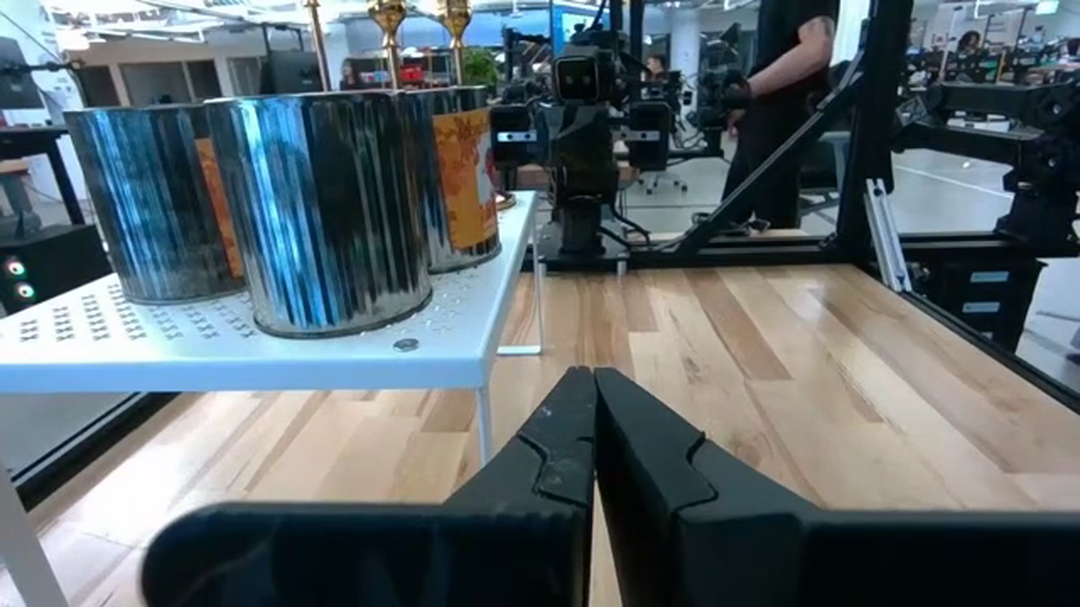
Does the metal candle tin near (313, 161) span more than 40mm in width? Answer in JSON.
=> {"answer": true}
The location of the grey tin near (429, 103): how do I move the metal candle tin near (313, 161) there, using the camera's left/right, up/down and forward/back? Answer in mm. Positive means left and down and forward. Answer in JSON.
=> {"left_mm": -32, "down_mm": -40, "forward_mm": 51}
